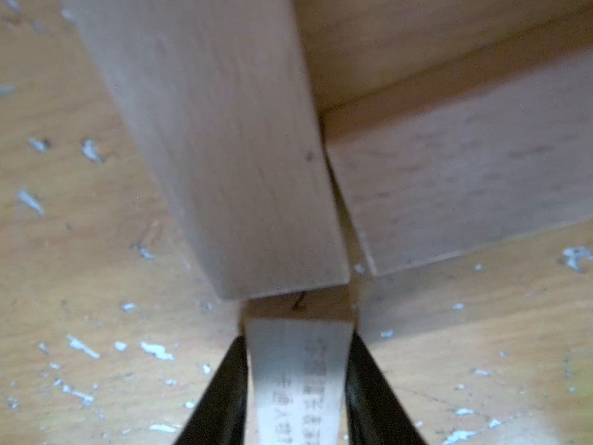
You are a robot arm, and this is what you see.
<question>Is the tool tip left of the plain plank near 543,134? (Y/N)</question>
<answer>Y</answer>
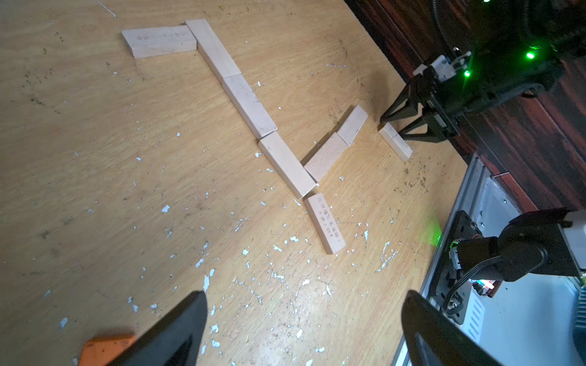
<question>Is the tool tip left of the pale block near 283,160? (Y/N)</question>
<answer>N</answer>
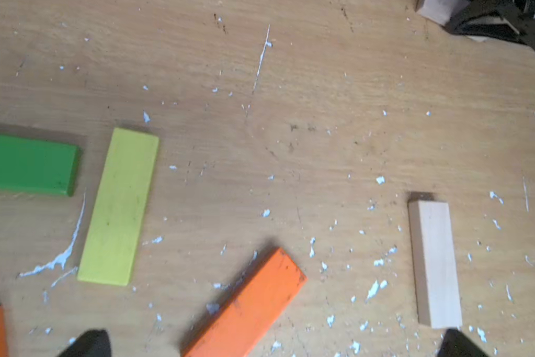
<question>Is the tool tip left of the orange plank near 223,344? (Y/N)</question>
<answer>N</answer>
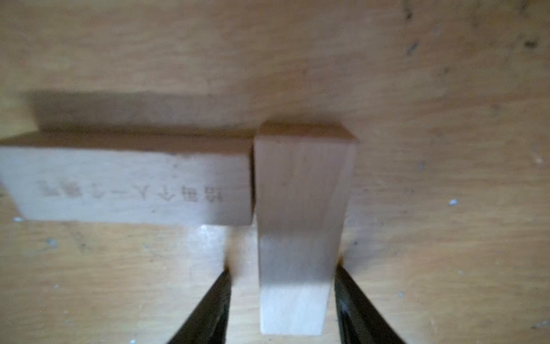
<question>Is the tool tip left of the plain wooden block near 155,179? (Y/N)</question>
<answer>N</answer>
